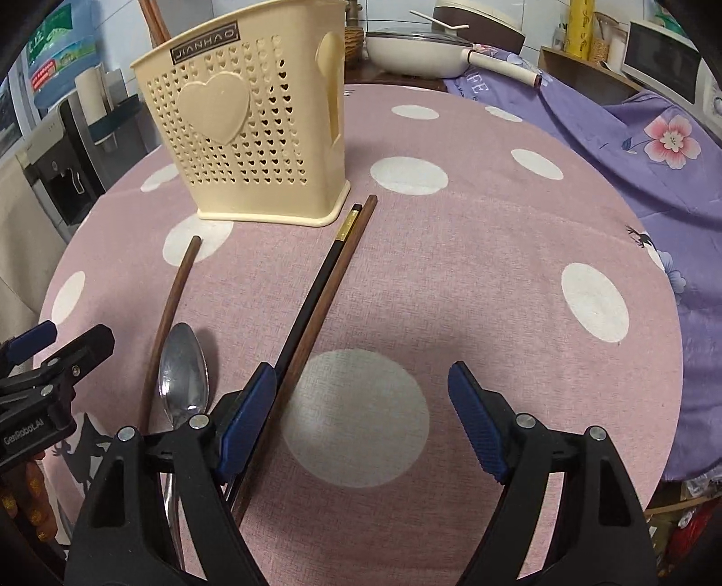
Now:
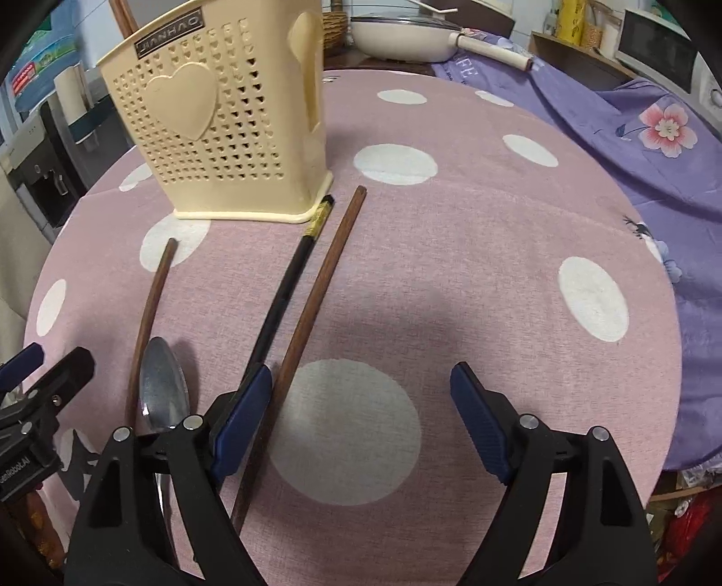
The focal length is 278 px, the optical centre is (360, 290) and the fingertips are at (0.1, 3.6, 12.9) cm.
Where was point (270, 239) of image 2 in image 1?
[292, 240]
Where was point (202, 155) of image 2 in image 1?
[230, 159]
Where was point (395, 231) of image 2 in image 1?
[407, 237]
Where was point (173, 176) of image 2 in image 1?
[200, 178]
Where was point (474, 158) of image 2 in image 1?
[482, 171]
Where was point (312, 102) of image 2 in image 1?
[335, 115]
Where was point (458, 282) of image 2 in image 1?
[465, 283]
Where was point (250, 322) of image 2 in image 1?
[270, 314]
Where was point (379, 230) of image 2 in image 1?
[392, 235]
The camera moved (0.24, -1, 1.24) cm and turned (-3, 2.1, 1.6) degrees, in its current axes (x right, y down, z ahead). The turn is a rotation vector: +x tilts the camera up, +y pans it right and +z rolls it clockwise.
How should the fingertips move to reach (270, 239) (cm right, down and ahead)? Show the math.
Same point in image 1: (292, 240)
Lens distortion: too large to triangulate
Depth ≈ 17.3 cm
Right of the camera ≈ -5.8 cm
Down from the camera ≈ -3.3 cm
From the fingertips = (right, down, depth) - fingertips = (-5.8, -3.3, 17.3) - (0.1, 3.6, 12.9) = (-5.9, -6.9, 4.4) cm
Would closing now pinch that exact spot? no
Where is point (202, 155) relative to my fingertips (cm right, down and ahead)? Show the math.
Same point in image 1: (230, 159)
Lens distortion: too large to triangulate
Depth ≈ 13.8 cm
Right of the camera ≈ -9.8 cm
Down from the camera ≈ -8.4 cm
From the fingertips = (right, down, depth) - fingertips = (-9.8, -8.4, 13.8) - (0.1, 3.6, 12.9) = (-9.9, -12.0, 0.9) cm
Would closing now pinch that exact spot? no
